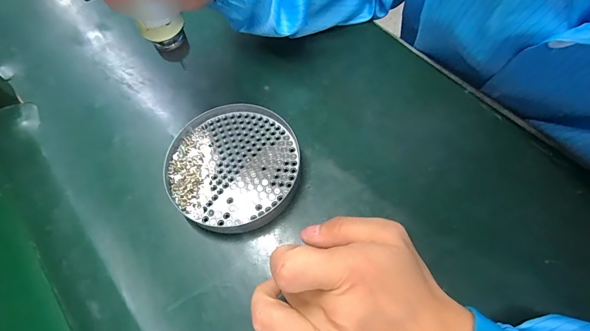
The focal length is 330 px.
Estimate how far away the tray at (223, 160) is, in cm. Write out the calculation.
Opposite edges: (163, 168), (300, 168)
Real span ~ 11.9 cm
Apparent span = 300 - 163 = 137 px
Depth = focal length * real span / apparent span = 330 * 11.9 / 137 = 28.7 cm
